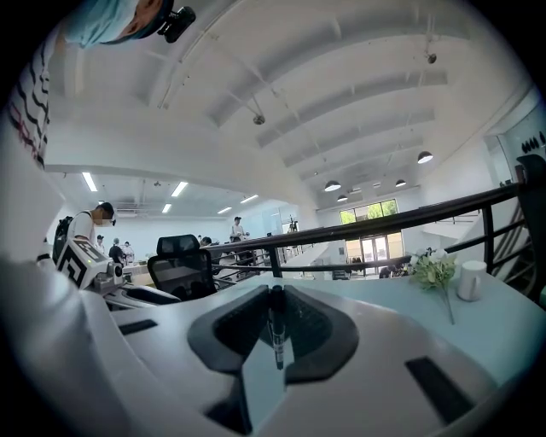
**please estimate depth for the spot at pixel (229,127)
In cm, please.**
266.6 cm

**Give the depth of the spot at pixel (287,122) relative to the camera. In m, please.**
3.005 m

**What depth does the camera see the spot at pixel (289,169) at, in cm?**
514.7 cm

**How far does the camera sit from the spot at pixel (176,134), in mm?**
1745 mm

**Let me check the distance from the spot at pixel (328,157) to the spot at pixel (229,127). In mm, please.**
3735 mm

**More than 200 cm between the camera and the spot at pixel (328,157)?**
Yes

